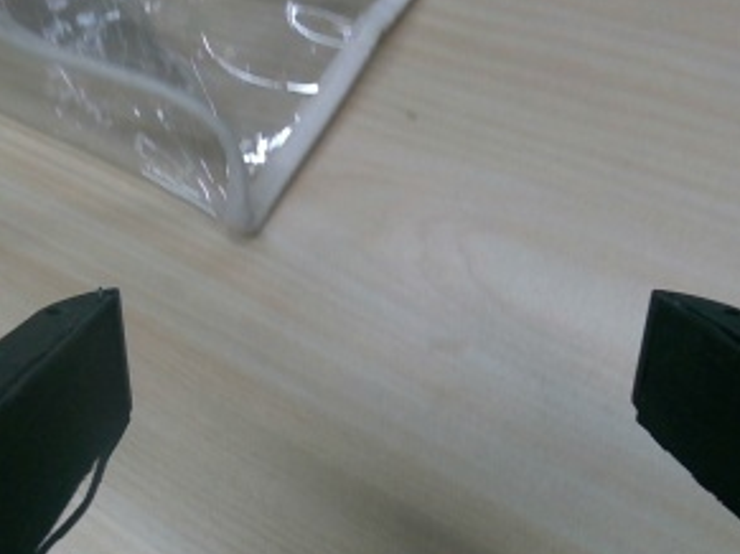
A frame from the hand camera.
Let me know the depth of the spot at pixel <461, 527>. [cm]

About 14.2 centimeters from the camera.

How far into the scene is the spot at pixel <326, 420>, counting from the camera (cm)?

Maybe 15.4 centimeters.

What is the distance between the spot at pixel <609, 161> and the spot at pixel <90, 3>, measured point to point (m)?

Close to 0.228 meters.

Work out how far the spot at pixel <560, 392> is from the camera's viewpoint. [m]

Around 0.157 meters.

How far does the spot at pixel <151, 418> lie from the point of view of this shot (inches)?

6.1 inches, roughly.

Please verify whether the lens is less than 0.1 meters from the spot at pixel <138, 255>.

no

